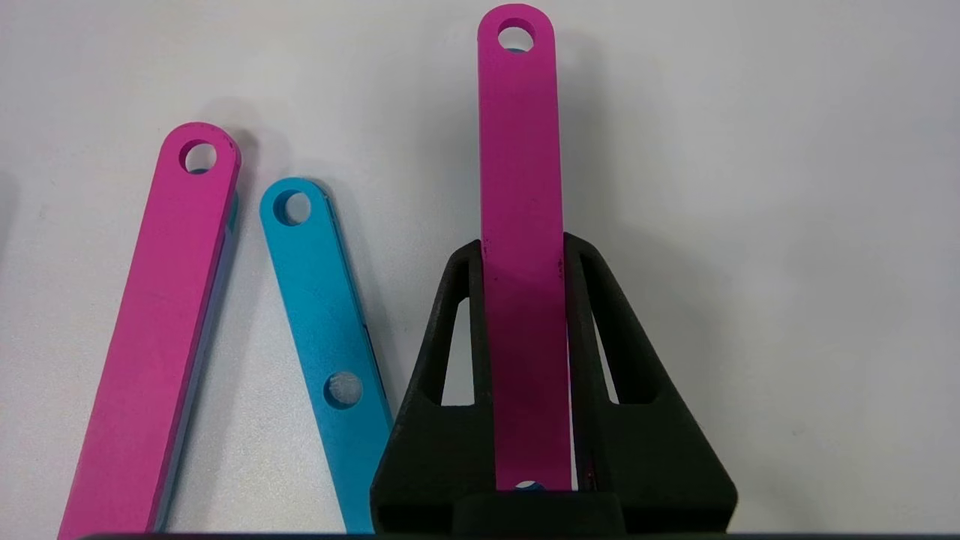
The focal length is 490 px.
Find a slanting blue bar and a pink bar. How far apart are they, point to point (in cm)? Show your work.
Slanting blue bar: pixel (331, 338), depth ≈ 12.9 cm
Pink bar: pixel (121, 475), depth ≈ 11.8 cm
Difference in the image plane ≈ 5.8 cm
Depth difference = 12.9 − 11.8 = 1.1 cm
Total distance = √(difference in the image plane² + depth difference²) = √(5.8² + 1.1²) = 5.9 cm
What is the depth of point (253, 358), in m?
0.136
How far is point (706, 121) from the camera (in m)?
0.148
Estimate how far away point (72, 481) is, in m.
0.118
